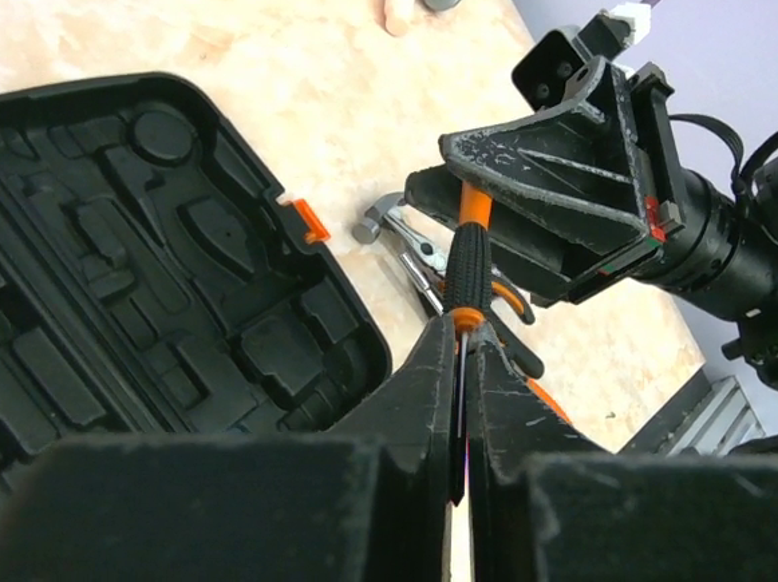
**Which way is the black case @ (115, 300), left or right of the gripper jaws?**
left

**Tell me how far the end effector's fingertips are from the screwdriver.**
approximately 0.9 inches

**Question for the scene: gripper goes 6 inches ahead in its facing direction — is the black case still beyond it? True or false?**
false

